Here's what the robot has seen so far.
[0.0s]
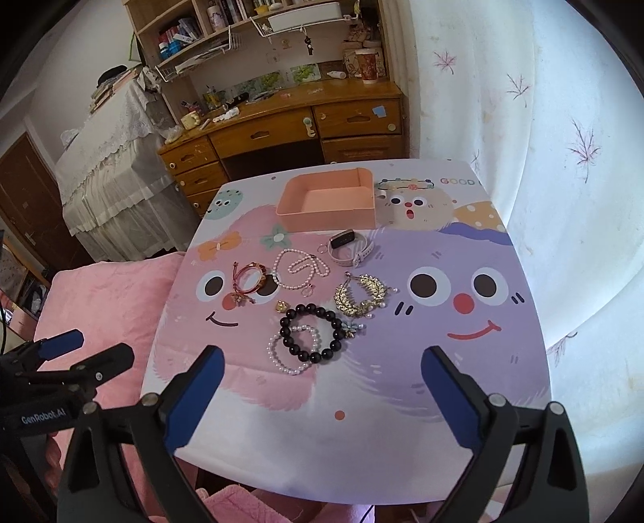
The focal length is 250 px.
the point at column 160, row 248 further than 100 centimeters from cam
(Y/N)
Y
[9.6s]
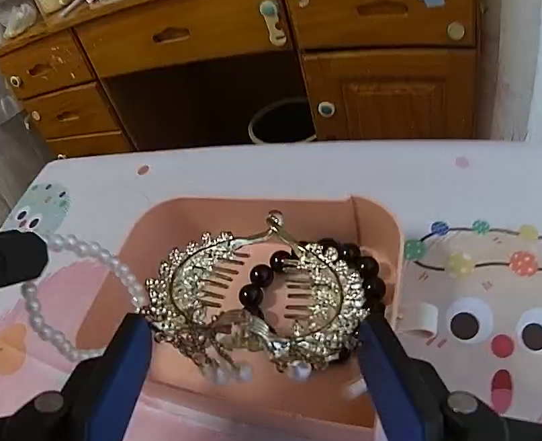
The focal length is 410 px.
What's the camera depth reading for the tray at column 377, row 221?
23.4 centimeters from the camera.
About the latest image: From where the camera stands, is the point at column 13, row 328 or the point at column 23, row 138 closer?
The point at column 13, row 328 sits closer.
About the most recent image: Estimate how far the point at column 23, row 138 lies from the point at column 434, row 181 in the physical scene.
About 124.8 centimeters.
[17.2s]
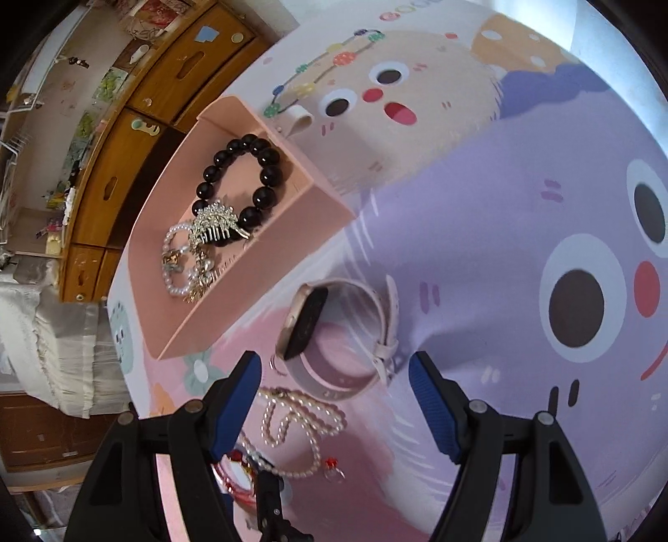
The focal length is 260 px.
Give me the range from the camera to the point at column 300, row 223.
11.4 centimeters from the camera.
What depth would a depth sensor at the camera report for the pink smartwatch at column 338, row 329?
Close to 14.1 centimeters.
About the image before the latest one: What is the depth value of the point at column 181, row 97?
Estimated at 118.3 centimeters.
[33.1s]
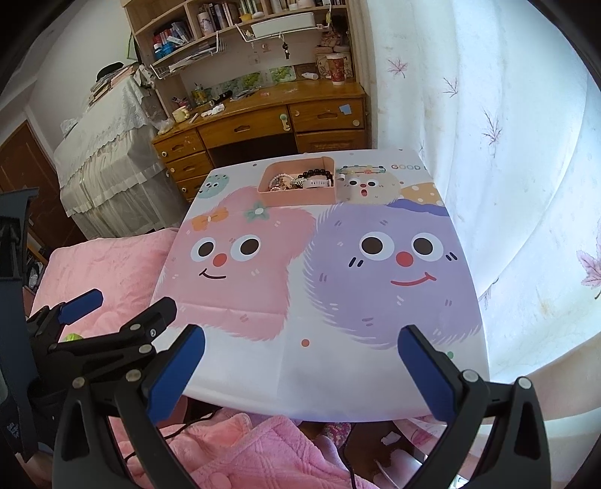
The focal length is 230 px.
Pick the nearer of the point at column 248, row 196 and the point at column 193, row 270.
It looks like the point at column 193, row 270 is nearer.
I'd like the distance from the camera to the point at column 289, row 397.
29.5 centimeters or so.
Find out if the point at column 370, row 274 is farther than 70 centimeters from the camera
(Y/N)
N
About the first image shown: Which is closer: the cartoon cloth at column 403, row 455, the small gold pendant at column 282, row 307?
The cartoon cloth, it seems.
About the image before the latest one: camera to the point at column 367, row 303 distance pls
Estimated at 13.5 centimeters.
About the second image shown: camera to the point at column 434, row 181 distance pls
Estimated at 29.3 centimeters.
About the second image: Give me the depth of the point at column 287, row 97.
It's roughly 122.3 centimeters from the lens.
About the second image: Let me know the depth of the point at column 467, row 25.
I'd estimate 58.6 centimeters.
